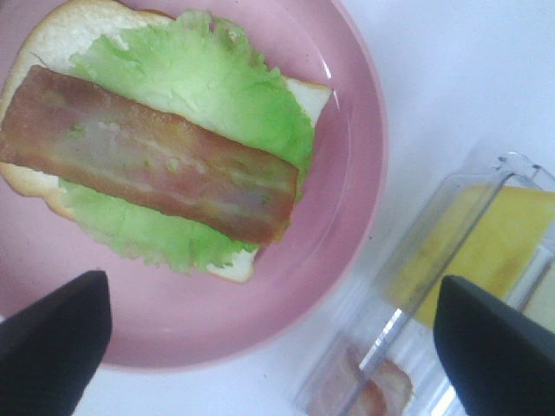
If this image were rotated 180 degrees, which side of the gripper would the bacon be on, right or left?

Right.

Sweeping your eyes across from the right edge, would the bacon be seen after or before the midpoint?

After.

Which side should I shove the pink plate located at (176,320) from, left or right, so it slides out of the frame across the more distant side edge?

Left.

